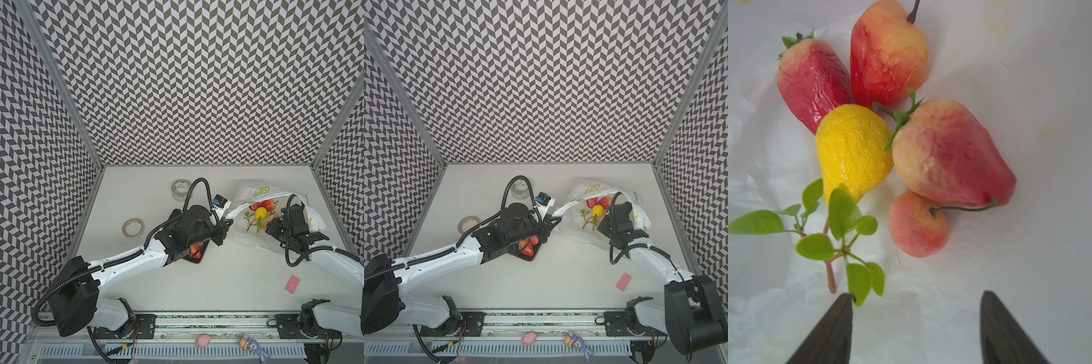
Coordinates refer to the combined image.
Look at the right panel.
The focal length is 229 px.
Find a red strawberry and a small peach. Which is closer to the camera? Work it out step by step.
Red strawberry: pixel (813, 83), depth ≈ 16.8 cm
Small peach: pixel (917, 225), depth ≈ 13.5 cm
Depths: 13.5 < 16.8
Closer to the camera: small peach
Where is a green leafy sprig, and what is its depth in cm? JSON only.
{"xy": [836, 231], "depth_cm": 14.8}
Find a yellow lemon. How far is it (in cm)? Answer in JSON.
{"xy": [853, 150], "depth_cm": 13.8}
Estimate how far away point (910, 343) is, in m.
0.16
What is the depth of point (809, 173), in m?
0.21
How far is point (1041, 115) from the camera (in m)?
0.15
